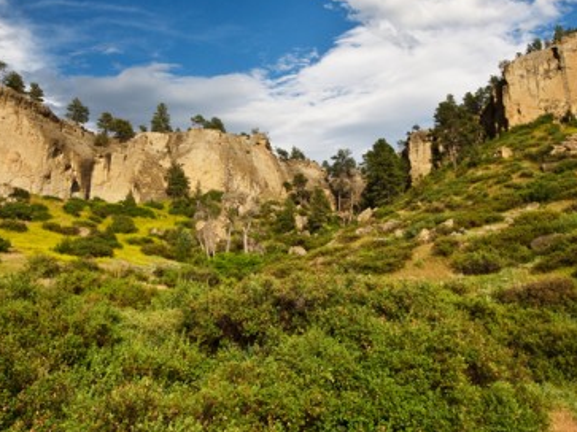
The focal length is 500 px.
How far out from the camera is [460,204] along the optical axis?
49746 mm

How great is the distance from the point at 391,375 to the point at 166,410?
14.3 ft

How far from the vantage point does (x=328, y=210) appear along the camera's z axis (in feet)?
262

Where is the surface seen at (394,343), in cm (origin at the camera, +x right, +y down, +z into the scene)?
(216, 256, 1098)

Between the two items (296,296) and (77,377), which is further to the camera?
(296,296)

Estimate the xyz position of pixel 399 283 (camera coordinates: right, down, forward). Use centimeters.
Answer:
(345, 201, 1646)

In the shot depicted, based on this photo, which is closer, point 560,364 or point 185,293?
point 560,364

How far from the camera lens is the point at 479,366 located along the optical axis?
36.0 feet

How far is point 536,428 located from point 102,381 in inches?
310

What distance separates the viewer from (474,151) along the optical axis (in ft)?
244

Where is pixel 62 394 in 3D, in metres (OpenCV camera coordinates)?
(-3.70, 2.84, 8.35)

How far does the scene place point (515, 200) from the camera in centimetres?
4457

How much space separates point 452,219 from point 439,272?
1214 cm

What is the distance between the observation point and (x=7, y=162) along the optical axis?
68.9m

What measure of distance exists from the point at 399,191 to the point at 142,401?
235 feet

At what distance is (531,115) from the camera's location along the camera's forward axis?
78.7 meters

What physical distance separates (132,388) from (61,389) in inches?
52.0

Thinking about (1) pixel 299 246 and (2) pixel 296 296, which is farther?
(1) pixel 299 246

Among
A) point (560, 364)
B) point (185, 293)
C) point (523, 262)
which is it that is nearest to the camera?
point (560, 364)

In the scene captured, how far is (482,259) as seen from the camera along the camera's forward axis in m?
29.5

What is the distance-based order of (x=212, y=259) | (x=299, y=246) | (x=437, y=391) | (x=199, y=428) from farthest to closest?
(x=299, y=246)
(x=212, y=259)
(x=437, y=391)
(x=199, y=428)

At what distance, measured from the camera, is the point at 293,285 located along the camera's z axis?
53.2 feet

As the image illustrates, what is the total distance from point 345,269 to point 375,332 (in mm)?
23702
